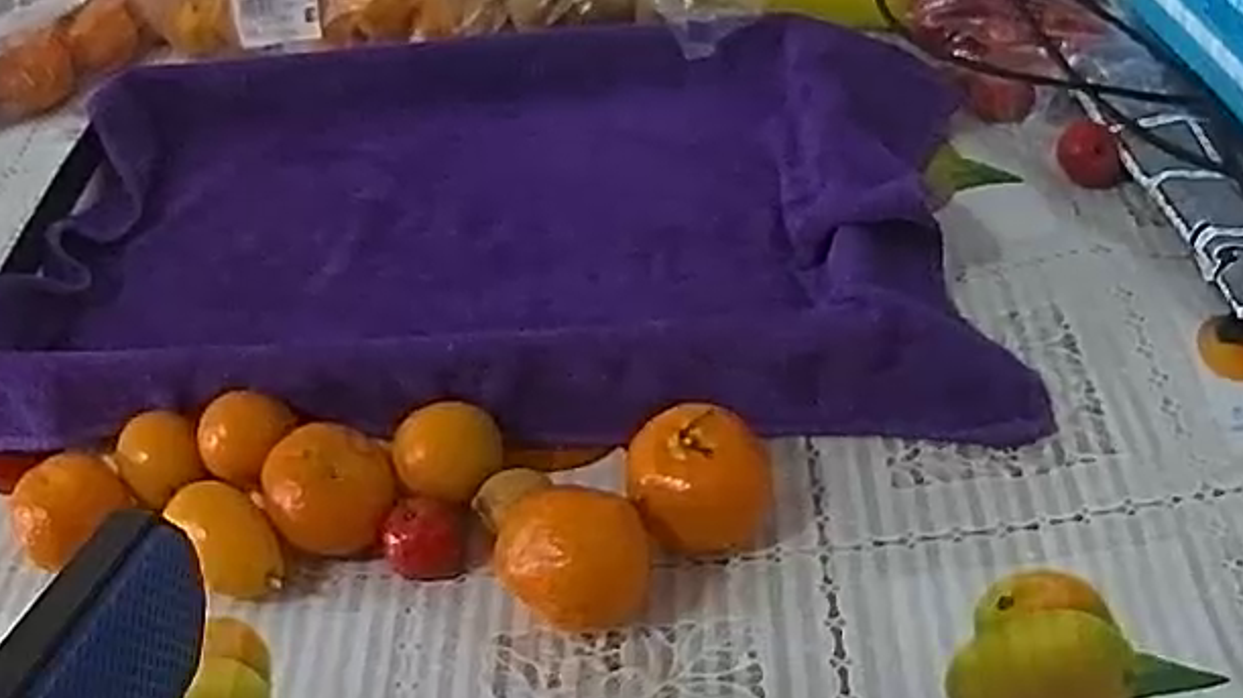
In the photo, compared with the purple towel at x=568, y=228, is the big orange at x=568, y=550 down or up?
Down

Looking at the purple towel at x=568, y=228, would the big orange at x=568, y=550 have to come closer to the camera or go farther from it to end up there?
Farther

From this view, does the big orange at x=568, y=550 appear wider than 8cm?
No

